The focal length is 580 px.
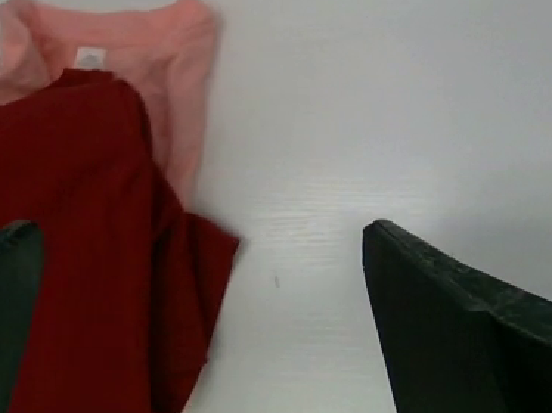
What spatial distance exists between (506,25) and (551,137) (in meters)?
0.067

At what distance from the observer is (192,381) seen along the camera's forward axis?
0.359 meters

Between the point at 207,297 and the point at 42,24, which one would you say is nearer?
the point at 207,297

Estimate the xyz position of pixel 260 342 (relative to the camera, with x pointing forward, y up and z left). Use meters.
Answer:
(0.366, -0.084, 0.010)

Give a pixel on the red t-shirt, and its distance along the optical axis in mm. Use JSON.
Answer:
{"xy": [81, 261], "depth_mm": 337}

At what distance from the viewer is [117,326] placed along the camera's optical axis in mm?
331

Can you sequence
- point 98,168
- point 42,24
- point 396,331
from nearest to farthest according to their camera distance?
point 396,331, point 98,168, point 42,24

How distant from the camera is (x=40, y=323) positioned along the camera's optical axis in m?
0.346

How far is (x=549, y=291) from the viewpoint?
1.049 ft

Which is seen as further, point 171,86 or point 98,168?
point 171,86

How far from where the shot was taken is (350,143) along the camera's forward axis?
1.159ft

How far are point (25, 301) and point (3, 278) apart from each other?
1.6 cm

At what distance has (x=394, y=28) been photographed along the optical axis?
0.347 m

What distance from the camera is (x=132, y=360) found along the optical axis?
1.078 feet

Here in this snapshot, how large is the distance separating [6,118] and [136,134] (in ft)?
0.280

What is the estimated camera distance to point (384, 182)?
1.138ft

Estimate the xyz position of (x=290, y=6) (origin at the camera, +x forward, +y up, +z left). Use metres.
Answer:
(0.367, 0.129, -0.009)

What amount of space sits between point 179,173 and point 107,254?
71mm
